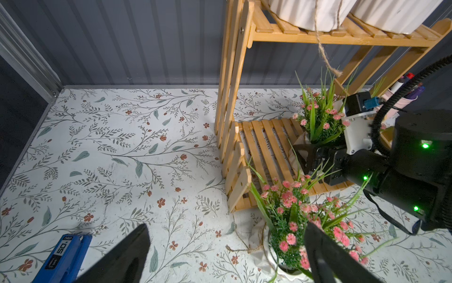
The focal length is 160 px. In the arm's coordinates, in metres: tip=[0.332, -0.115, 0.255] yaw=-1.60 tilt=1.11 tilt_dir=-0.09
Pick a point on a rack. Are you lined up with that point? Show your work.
Rack: pixel (248, 27)
Spot straight below the gripper: (208, 254)
Offset right in the picture ~ 0.017 m
Offset up in the picture ~ 0.166 m
Picture right, in the arm's axes = (cos(yaw), sin(yaw)) = (cos(-1.60), sin(-1.60)) = (-0.029, -1.000)
Picture up, in the arm's axes = (-sin(yaw), cos(yaw)) = (1.000, -0.029)
Move = offset right * picture right + offset up * picture up = 0.017 * (-0.029, -1.000) + 0.166 * (1.000, -0.029) = (0.166, -0.022) m
New position = tip + move = (0.332, -0.115) + (0.166, -0.022) = (0.498, -0.137) m
Length of the move = sqrt(0.166**2 + (-0.022)**2) = 0.167 m
Lined up (within 0.02 m)? 0.167 >= 0.02, so no
